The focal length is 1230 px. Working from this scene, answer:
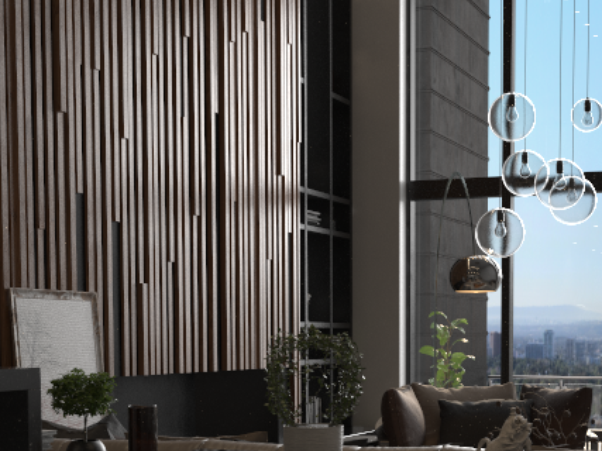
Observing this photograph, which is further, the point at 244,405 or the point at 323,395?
the point at 323,395

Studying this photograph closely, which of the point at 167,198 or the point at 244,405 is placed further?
the point at 244,405

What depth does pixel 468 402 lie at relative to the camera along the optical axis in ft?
27.4

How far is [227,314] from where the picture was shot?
7.90 m

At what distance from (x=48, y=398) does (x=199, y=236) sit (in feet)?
6.32

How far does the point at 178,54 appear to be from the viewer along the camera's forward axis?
7508mm

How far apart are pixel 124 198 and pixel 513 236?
220 cm

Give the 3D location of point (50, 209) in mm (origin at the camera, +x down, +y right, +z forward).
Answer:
(-69, -1236, 6245)

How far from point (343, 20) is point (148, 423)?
656 centimetres

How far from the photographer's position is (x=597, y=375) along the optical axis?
9.81 metres

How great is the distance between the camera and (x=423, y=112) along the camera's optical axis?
10.6 metres

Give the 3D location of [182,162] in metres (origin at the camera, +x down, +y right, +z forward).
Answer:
(-0.36, -0.70, 7.51)

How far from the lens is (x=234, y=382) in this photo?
857 cm

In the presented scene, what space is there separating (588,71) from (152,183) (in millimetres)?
4362

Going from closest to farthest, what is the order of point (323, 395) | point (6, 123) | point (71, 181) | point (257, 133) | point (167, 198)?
point (6, 123) < point (71, 181) < point (167, 198) < point (257, 133) < point (323, 395)

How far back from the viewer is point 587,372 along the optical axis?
984cm

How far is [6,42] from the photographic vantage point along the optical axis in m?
6.04

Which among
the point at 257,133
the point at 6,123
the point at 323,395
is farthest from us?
the point at 323,395

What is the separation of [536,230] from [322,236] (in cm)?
175

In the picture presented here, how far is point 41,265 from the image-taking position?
616 centimetres

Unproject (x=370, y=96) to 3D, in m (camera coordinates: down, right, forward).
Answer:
(-1.05, 0.58, 10.50)

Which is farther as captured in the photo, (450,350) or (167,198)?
(450,350)

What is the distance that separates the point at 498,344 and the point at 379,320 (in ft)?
3.30
